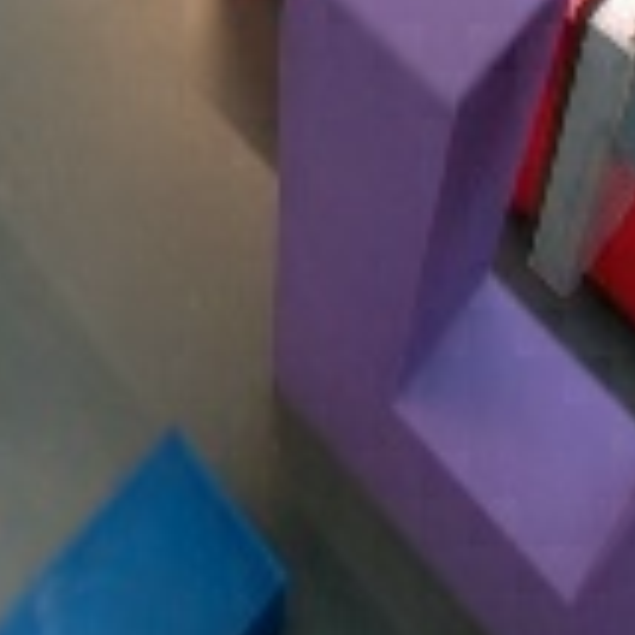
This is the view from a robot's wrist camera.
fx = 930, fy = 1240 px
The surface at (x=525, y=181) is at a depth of 22 cm.
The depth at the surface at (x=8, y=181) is 23 cm.
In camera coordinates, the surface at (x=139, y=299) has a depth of 22 cm.
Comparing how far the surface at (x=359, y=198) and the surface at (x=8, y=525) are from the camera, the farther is the surface at (x=8, y=525).
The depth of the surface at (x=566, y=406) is 17 cm.
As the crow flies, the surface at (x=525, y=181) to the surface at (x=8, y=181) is 13 cm.
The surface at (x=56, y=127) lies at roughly 23 cm from the camera.
